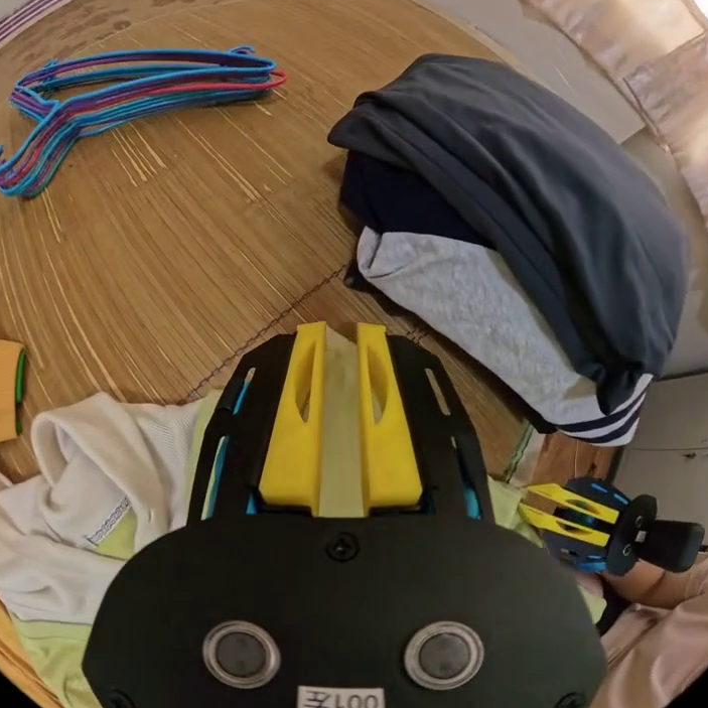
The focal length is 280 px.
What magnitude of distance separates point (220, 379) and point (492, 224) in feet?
0.797

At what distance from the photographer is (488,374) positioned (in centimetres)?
31.1

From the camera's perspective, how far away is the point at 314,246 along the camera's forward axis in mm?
269

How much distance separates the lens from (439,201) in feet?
0.615

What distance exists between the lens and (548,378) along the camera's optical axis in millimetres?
210

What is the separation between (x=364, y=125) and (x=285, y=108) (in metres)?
0.192

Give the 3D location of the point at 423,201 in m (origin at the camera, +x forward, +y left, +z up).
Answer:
(0.194, -0.054, 0.116)

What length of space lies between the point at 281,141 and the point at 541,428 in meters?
0.458

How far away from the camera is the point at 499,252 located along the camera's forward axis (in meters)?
0.185

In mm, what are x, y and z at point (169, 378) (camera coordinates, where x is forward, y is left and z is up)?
(207, 153, -23)

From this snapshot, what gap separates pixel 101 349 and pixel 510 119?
0.396 meters

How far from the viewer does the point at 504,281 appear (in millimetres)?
191

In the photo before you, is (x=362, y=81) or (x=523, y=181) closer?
(x=523, y=181)

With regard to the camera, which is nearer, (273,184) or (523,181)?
(523,181)

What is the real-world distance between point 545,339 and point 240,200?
1.032ft

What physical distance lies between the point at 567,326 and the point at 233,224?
31.0 cm

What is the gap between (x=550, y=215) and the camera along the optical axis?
14.8 cm

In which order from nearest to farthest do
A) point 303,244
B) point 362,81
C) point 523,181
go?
point 523,181
point 303,244
point 362,81

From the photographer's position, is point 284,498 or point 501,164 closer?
point 284,498

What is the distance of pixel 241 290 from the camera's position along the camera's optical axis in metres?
0.240

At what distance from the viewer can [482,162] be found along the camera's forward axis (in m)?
0.160

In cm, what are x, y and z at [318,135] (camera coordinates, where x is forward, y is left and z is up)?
(29.6, 4.7, 28.0)

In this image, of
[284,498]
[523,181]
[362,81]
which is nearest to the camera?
[284,498]
